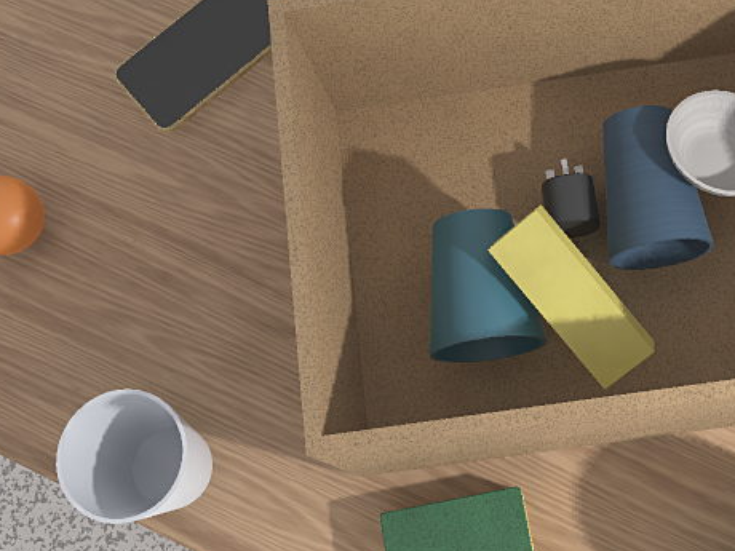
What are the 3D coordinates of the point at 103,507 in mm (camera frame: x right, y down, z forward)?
(-178, 158, 774)

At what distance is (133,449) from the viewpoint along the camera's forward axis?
844mm

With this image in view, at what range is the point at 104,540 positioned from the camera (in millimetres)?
1541

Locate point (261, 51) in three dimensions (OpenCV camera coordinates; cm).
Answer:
(-8.5, -18.2, 91.3)

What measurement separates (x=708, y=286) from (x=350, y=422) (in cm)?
28.5

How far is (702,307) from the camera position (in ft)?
2.629

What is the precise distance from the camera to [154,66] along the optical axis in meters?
0.926

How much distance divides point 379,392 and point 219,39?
322 mm

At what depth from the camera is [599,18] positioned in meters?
0.776

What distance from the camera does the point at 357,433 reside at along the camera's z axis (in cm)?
65.5

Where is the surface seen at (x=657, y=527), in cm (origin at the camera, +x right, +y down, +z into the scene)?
(20.7, 18.1, 77.1)

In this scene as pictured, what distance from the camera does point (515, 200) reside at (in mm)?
848

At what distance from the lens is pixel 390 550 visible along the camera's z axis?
30.23 inches

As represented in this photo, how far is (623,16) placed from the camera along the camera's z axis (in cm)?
77.6
